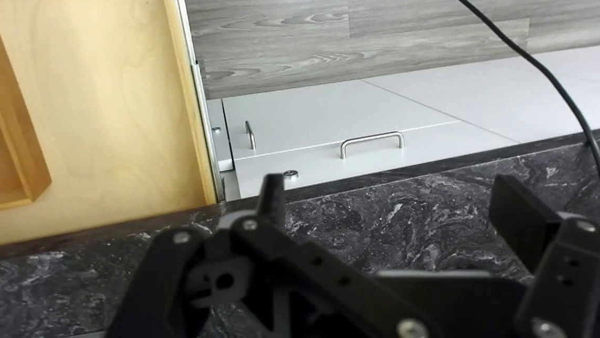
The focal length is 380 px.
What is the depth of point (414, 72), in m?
1.335
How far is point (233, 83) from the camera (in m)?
1.284
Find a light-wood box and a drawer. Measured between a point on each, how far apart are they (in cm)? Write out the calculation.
Light-wood box: at (87, 19), depth ≈ 49.0 cm
Drawer: at (448, 140), depth ≈ 66.4 cm
Offset in the image plane ≈ 54.0 cm
Depth offset = 66.4 - 49.0 = 17.4 cm
Distance = √(offset in the image plane² + depth offset²) = √(54.0² + 17.4²) = 56.7 cm
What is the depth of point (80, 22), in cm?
48.9
